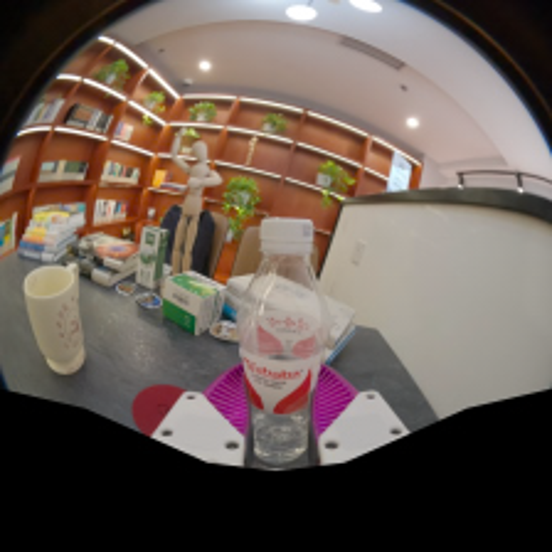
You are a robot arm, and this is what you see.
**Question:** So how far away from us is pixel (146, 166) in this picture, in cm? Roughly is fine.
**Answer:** Close to 207 cm.

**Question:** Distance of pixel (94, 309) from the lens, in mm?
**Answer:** Around 279 mm.

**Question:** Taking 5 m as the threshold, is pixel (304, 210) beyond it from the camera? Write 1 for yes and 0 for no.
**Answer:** 0

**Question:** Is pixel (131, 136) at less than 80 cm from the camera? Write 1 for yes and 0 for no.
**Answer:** 0

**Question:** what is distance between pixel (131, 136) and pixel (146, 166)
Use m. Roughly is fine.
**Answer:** ~0.55 m

